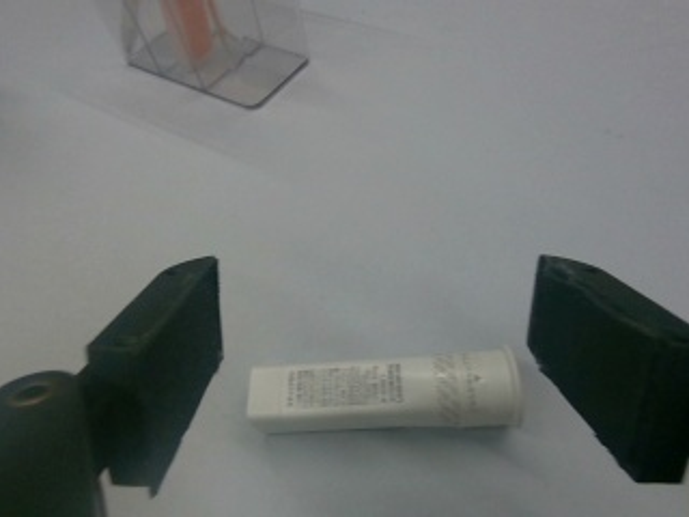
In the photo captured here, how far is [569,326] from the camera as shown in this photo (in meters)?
0.087

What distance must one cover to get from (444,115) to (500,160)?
0.044m

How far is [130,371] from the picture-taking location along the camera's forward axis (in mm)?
64

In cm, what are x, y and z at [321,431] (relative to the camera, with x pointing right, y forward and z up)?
(-0.8, 16.7, -6.2)

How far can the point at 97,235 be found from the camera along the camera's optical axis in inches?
9.30

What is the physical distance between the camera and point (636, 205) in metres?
0.205

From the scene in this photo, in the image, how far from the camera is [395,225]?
0.709 feet

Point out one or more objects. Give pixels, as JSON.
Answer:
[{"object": "clear box", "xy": [212, 54]}]

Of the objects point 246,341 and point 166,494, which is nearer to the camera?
point 166,494

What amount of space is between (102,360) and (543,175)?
0.688 ft

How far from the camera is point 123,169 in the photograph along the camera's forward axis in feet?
0.863

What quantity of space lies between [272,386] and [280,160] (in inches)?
5.26

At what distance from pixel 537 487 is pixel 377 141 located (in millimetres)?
174

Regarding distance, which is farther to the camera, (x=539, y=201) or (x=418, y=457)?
(x=539, y=201)

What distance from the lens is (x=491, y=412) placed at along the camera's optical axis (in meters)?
0.145

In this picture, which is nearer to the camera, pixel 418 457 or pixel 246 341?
pixel 418 457

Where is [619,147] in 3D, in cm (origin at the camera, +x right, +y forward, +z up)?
(13.1, 22.5, 5.3)

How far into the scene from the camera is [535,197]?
0.705 ft
